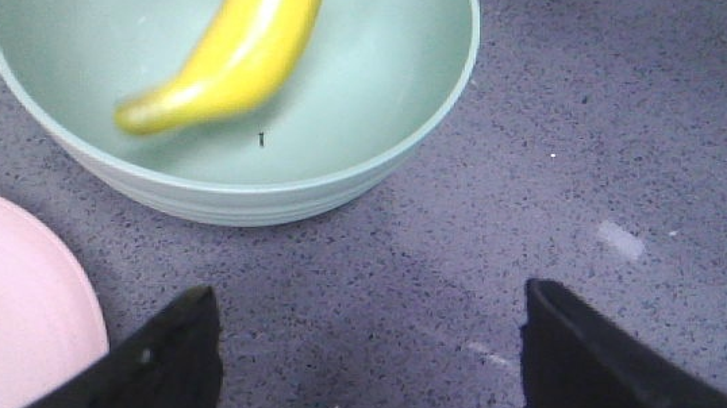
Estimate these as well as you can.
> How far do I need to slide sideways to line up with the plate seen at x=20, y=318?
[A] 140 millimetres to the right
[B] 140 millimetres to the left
B
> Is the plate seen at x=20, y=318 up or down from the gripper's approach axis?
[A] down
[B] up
A
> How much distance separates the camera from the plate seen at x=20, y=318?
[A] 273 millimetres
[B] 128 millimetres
A
